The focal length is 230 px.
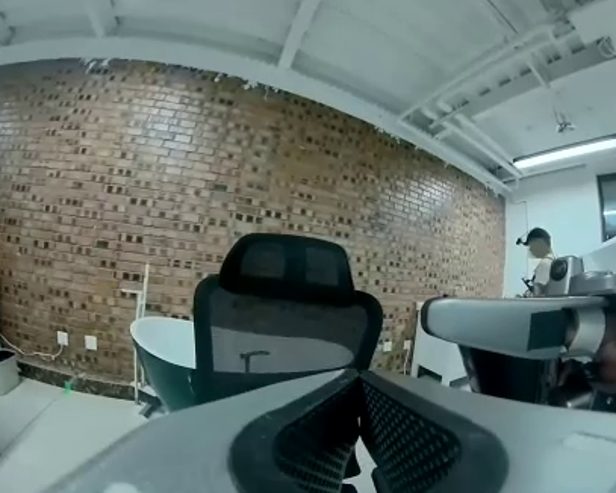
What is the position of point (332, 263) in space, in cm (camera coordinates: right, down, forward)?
(5.9, 4.3, 56.0)

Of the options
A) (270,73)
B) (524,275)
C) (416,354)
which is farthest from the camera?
(524,275)

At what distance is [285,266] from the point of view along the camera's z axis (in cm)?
57.9

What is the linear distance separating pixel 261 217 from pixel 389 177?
1181 millimetres

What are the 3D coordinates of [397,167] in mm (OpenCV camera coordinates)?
(810, -759, 1968)

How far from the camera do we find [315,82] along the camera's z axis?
1.74m

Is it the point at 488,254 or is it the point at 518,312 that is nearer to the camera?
the point at 518,312

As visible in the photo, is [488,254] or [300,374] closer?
[300,374]

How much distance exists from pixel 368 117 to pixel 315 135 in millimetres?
569

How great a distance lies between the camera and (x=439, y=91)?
4.542ft

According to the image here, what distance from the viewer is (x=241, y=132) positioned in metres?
1.57

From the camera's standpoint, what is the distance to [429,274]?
6.636 ft

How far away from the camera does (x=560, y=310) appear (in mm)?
69

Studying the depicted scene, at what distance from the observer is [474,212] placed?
2311mm

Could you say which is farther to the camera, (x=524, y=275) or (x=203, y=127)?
(x=524, y=275)

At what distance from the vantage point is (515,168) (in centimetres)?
211.7

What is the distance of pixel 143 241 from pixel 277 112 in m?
1.30

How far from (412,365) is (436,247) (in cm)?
123.4

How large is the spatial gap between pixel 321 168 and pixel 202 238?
995mm

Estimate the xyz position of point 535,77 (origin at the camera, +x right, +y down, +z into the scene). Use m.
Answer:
(1.719, -1.438, 1.035)

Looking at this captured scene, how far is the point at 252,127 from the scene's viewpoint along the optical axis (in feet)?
5.22

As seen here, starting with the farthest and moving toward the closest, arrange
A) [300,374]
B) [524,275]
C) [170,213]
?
[524,275] → [170,213] → [300,374]

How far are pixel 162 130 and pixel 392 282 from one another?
2.12 m
